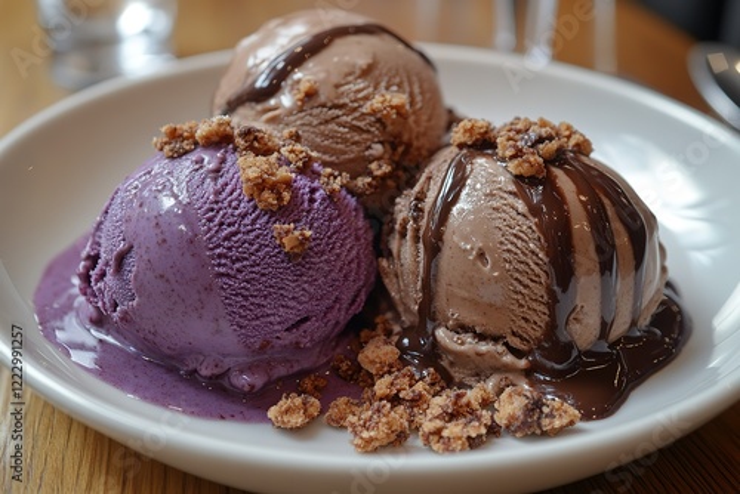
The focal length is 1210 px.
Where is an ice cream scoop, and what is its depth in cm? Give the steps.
Pixel: (523, 258)
Opposite edges: (389, 228), (662, 290)
Apparent size = √((662 − 389)² + (290 − 228)²) = 280 px
True size ≈ 5.9 cm
Depth = focal length × true size / apparent size = 1210 × 5.9 / 280 = 25.5 cm
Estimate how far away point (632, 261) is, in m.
0.258
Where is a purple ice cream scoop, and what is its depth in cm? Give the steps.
Pixel: (224, 271)
Opposite edges: (85, 250), (369, 289)
Apparent size = √((369 − 85)² + (289 − 250)²) = 287 px
True size ≈ 6.1 cm
Depth = focal length × true size / apparent size = 1210 × 6.1 / 287 = 25.7 cm
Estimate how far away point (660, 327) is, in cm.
27.2
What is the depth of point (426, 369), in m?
0.264
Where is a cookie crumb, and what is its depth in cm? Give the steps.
Pixel: (536, 144)
Opposite edges: (496, 148), (588, 139)
Apparent size = √((588 − 496)² + (148 − 139)²) = 92 px
True size ≈ 2.0 cm
Depth = focal length × true size / apparent size = 1210 × 2.0 / 92 = 26.3 cm
